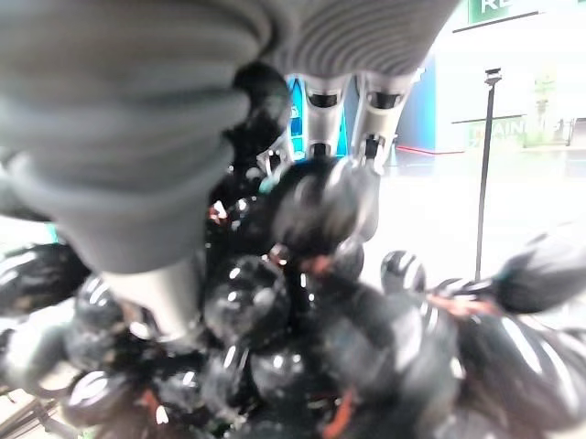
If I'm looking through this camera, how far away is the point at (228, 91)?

Roughly 8.7 centimetres

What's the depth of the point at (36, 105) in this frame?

Roughly 7.2 centimetres

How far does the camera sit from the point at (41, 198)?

Roughly 8.8 centimetres

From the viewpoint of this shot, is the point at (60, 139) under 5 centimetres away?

No

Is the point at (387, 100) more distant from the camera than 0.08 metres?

Yes

